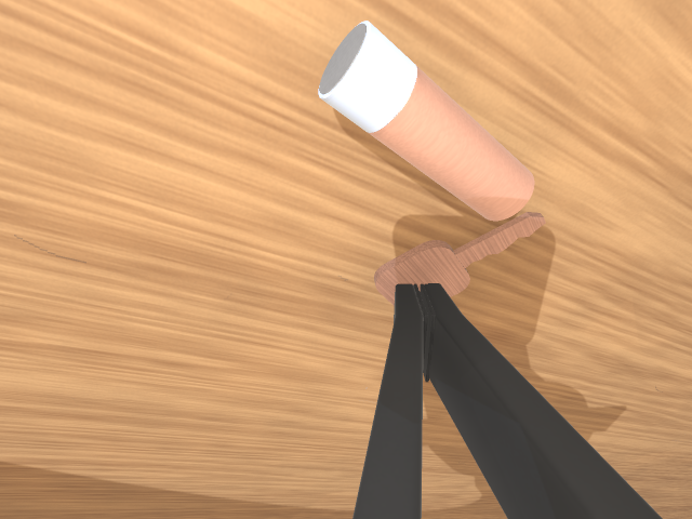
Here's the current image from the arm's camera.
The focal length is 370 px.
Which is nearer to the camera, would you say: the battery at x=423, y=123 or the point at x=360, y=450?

The battery at x=423, y=123 is nearer the lens.

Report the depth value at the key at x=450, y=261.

It's roughly 4.3 inches from the lens.

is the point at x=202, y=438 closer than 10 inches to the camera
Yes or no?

yes

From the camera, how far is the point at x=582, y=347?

It's 6.5 inches away.

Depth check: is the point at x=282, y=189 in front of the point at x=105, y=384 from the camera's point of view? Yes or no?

yes

